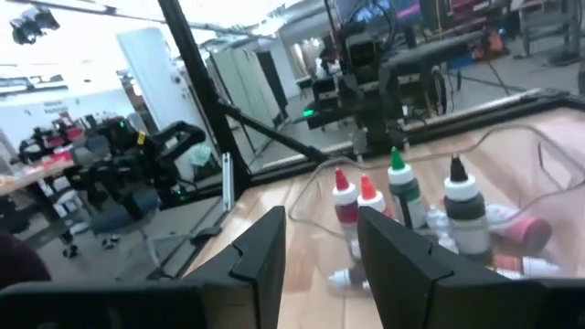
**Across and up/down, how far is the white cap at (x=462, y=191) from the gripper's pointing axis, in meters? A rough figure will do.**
Right: 0.15m / down: 0.06m.

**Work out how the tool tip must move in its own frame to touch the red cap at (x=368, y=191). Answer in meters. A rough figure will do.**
Right: 0.07m / down: 0.07m / forward: 0.18m.

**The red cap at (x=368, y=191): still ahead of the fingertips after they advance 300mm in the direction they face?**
No.

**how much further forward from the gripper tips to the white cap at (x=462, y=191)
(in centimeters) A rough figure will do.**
About 15cm.

